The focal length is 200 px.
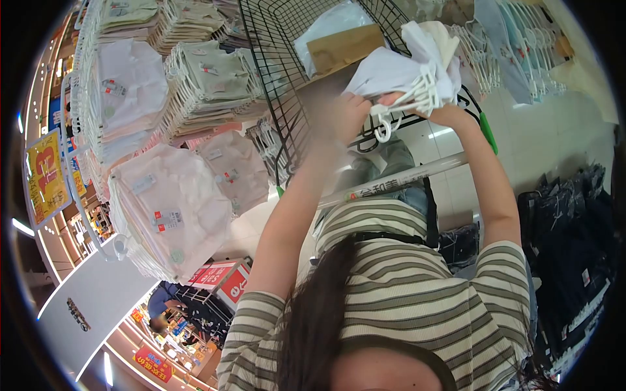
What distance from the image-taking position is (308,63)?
2.517 ft

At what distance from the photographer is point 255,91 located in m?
0.780

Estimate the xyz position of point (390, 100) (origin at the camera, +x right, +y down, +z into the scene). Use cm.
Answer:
(11.2, -14.4, 28.6)

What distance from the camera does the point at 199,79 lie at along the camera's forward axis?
49.2cm

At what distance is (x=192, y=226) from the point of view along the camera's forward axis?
40.2 centimetres

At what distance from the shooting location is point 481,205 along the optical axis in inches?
11.05

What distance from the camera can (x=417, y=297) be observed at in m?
0.174

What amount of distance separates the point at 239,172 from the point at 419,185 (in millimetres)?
634

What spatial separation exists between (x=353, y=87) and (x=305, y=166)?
0.209 metres

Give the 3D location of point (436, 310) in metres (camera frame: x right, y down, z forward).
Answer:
(0.120, 0.124, 0.154)

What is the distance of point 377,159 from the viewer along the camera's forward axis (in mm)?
1283

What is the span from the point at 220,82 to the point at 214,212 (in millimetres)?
454

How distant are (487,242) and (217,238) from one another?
1.956ft

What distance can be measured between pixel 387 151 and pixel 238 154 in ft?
2.581

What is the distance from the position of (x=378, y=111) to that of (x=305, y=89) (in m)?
0.663

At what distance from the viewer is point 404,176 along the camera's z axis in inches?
14.79

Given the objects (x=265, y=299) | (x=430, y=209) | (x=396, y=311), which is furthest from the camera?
(x=430, y=209)

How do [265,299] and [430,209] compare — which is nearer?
[265,299]

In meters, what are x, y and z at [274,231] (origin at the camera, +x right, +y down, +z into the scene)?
(-0.080, 0.072, 0.339)

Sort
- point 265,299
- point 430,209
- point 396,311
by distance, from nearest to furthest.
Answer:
point 396,311 → point 265,299 → point 430,209

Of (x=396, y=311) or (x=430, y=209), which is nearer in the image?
(x=396, y=311)

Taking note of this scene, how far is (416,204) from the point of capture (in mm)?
388
